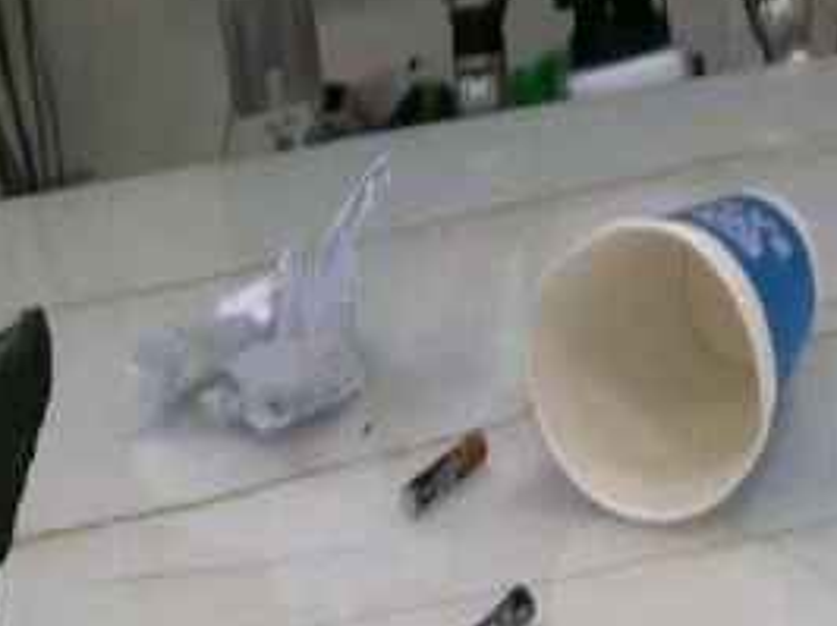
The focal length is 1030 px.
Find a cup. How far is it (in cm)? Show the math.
Location: (674, 325)
Edges: (530, 357), (800, 357)
Size in pixels = 800 − 530 = 270 px
Actual size ≈ 9.9 cm
Depth = focal length × actual size / size in pixels = 1030 × 9.9 / 270 = 37.8 cm
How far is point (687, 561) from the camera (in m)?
0.349
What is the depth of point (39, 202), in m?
1.133
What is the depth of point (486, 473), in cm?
43.2
